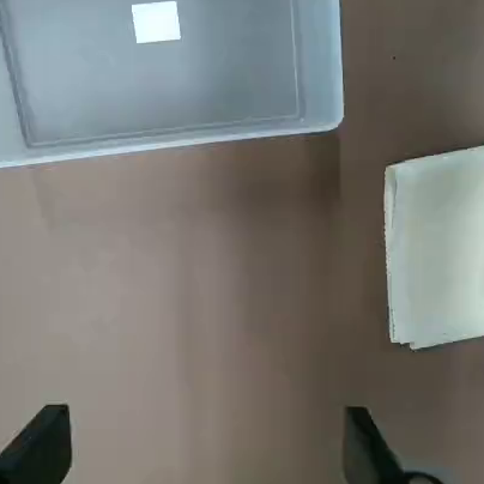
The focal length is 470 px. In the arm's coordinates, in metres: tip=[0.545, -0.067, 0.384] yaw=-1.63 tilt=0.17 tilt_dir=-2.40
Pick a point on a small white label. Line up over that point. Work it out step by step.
Small white label: at (156, 19)
Going straight down, the gripper lands at: (189, 224)
Gap right in the picture ≈ -0.027 m
Gap up in the picture ≈ 0.213 m
Picture right, in the arm's axes = (cos(yaw), sin(yaw)) = (cos(-1.63), sin(-1.63)) = (-0.059, -0.998)
Picture up, in the arm's axes = (-sin(yaw), cos(yaw)) = (0.998, -0.059)
Move = gap right × picture right + gap up × picture up = -0.027 × (-0.059, -0.998) + 0.213 × (0.998, -0.059) = (0.214, 0.014) m
New position = tip + move = (0.545, -0.067) + (0.214, 0.014) = (0.759, -0.053) m
Length of the move = √(0.214² + 0.014²) = 0.214 m
Lined up already (within 0.02 m)? 0.214 ≥ 0.02, so no
